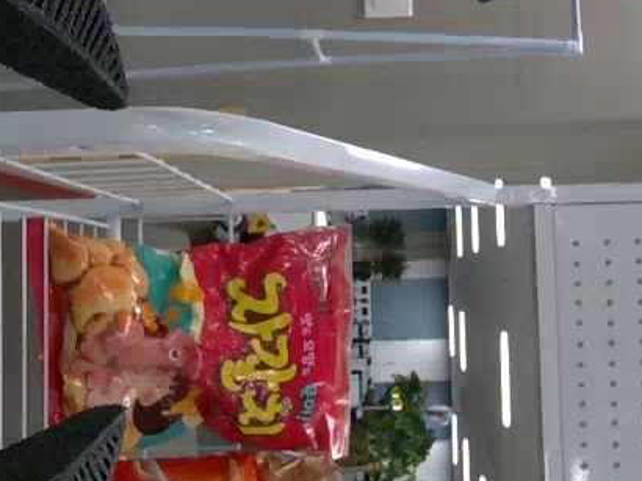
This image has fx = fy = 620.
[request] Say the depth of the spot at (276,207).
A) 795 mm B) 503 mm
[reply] B
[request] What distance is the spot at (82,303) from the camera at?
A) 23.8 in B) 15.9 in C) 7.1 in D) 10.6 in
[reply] B
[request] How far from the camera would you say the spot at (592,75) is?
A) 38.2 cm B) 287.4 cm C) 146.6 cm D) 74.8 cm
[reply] C
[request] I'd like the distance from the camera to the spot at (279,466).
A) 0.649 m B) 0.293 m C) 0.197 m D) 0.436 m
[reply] D
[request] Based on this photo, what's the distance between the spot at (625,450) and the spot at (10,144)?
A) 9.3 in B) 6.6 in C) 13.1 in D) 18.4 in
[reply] D
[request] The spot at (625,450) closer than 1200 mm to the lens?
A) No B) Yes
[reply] B
